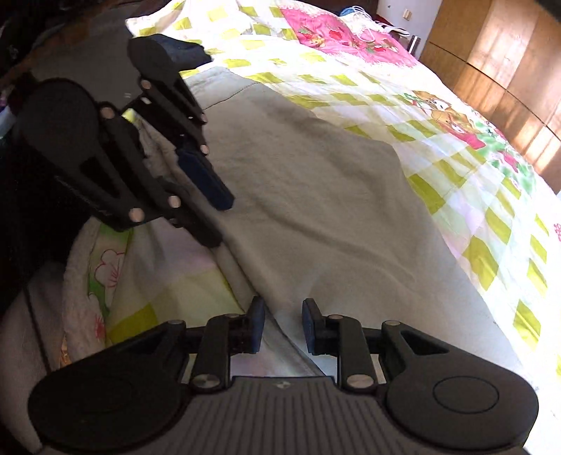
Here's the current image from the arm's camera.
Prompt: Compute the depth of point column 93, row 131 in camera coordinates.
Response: Depth: 8.3 cm.

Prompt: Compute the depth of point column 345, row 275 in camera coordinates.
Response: Depth: 17.8 cm.

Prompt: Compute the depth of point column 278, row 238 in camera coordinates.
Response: Depth: 19.3 cm.

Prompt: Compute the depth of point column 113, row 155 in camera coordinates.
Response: Depth: 9.9 cm.

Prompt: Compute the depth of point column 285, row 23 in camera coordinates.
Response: Depth: 63.6 cm.

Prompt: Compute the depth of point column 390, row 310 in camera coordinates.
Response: Depth: 16.2 cm.

